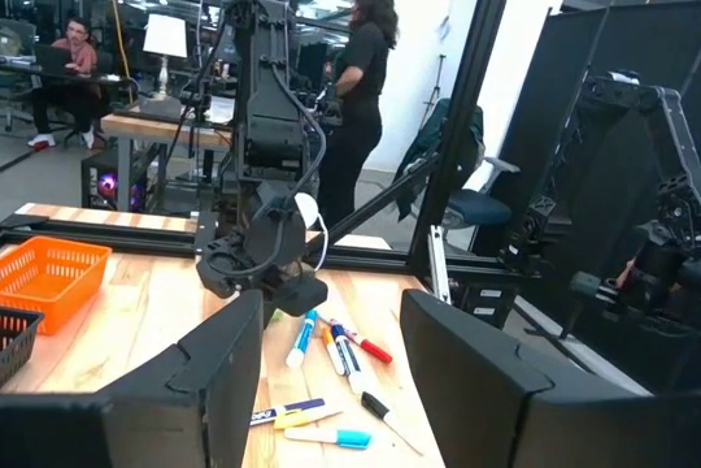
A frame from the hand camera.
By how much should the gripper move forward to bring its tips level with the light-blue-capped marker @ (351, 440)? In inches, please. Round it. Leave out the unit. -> 9
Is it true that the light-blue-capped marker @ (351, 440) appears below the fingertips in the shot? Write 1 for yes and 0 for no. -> 1
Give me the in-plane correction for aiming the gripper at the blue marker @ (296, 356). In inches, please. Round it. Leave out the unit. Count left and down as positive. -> 0, 10
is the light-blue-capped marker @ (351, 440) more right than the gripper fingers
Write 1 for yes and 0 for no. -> 1
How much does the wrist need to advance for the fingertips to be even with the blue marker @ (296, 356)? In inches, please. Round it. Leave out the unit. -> 13
